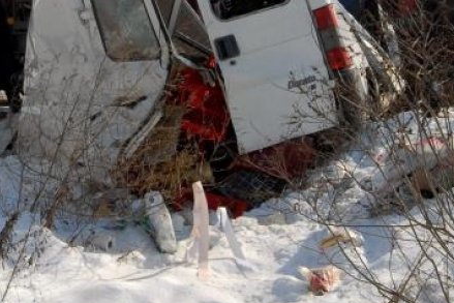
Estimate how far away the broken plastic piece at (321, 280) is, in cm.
624.6
